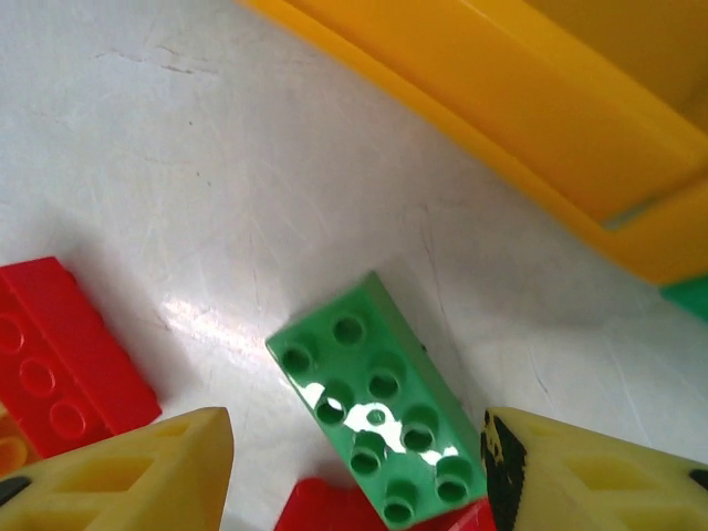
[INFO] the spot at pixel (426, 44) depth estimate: 0.074 metres
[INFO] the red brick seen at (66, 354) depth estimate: 0.128 metres
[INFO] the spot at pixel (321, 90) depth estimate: 0.117 metres
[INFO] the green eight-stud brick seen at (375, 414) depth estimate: 0.112 metres
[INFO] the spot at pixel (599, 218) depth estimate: 0.078 metres
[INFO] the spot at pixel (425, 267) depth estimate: 0.121 metres
